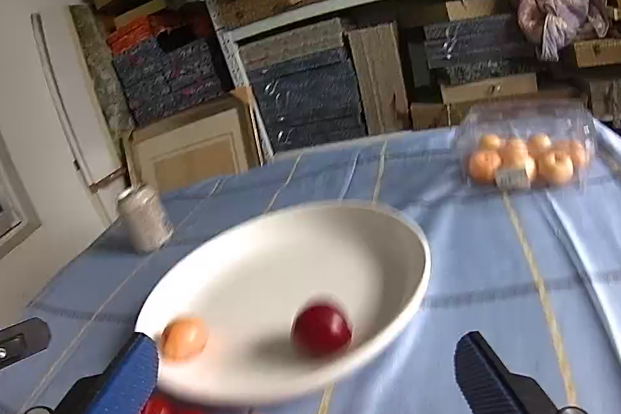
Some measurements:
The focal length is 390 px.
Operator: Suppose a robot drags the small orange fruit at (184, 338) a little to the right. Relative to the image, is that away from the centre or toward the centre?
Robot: toward the centre
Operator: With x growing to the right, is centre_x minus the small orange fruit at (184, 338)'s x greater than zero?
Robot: yes
